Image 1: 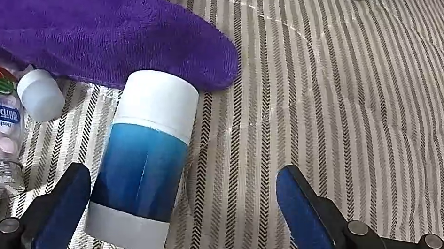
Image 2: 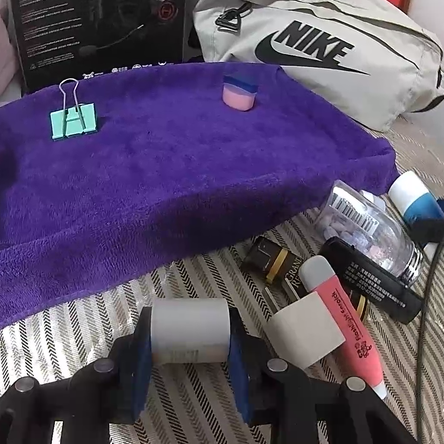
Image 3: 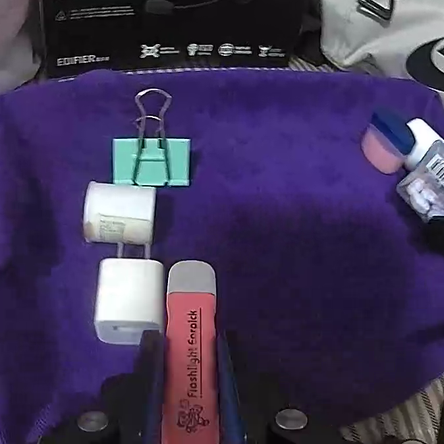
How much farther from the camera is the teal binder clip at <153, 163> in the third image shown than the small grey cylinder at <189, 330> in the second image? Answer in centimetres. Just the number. 11.9
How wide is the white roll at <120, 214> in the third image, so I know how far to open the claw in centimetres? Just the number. 3.1
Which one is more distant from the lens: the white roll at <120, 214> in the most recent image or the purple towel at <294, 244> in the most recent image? purple towel
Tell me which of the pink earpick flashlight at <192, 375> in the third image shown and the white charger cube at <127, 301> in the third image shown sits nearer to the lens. pink earpick flashlight
